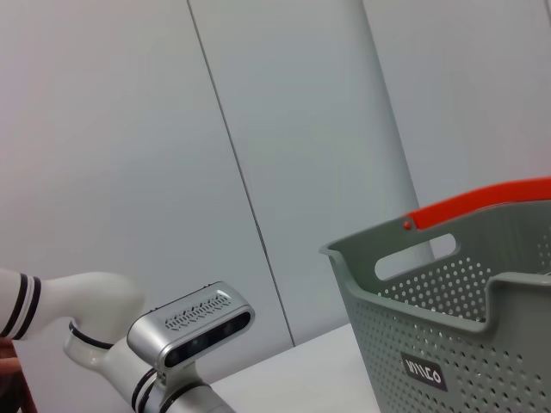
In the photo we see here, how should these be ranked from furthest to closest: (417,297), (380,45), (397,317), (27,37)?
(380,45)
(27,37)
(417,297)
(397,317)

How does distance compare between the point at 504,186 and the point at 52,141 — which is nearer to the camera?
the point at 504,186

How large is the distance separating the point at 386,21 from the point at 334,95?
142 millimetres

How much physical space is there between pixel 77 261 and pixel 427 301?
497mm

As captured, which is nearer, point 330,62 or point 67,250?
point 67,250

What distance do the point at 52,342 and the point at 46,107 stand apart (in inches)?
13.32

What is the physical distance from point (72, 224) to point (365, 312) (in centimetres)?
48.3

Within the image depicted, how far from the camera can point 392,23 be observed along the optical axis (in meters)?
0.836

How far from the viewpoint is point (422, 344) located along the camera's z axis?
0.402m

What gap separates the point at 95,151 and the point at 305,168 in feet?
1.096

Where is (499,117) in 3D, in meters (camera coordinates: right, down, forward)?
(0.287, -0.120, 0.690)

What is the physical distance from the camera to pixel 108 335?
52.7cm

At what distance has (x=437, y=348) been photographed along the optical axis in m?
0.382

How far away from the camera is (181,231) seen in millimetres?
821

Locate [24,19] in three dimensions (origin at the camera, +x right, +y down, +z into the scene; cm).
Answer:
(-36.0, -26.7, 74.0)

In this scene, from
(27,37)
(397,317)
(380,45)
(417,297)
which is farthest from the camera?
(380,45)

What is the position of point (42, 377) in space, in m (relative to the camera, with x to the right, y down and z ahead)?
(-0.341, 0.242, 0.755)

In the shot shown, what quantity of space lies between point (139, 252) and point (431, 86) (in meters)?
0.513

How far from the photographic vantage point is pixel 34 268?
2.473 feet

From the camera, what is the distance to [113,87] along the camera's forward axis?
0.780 metres

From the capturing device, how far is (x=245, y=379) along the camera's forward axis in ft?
2.560

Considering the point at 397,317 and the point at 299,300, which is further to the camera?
the point at 299,300

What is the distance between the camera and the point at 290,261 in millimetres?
885
